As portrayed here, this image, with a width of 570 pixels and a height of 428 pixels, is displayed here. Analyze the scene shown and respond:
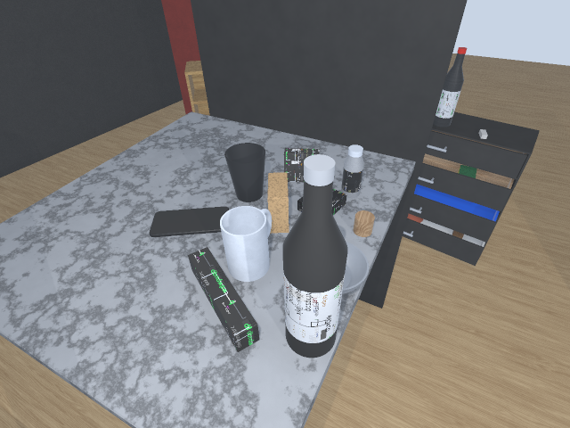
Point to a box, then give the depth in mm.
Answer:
(224, 300), 520 mm

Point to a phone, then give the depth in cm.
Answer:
(187, 221), 71.4 cm

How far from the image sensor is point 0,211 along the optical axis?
2.007 meters

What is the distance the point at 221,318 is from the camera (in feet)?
1.705

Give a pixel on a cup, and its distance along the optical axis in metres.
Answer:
[247,172], 0.710 metres

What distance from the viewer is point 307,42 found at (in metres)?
0.945

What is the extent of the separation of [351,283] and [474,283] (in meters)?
1.228

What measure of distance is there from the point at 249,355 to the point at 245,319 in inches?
2.10

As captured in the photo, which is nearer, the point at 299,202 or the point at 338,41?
the point at 299,202

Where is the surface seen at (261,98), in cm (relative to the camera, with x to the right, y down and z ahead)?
(-7.7, -37.6, 112.2)

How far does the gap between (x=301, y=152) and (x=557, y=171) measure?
2.234 meters

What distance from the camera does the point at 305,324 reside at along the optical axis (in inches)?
17.34

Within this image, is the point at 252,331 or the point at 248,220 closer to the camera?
the point at 252,331

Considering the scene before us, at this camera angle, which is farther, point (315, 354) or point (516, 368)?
point (516, 368)

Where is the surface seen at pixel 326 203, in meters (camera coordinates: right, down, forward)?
(0.041, -0.010, 0.344)

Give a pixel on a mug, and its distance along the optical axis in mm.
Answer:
(247, 247), 547 mm

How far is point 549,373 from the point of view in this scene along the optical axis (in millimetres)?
1233

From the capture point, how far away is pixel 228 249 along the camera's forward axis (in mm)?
562

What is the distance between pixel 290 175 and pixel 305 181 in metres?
0.484

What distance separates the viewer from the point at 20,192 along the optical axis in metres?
2.154

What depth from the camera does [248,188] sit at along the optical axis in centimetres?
74.3
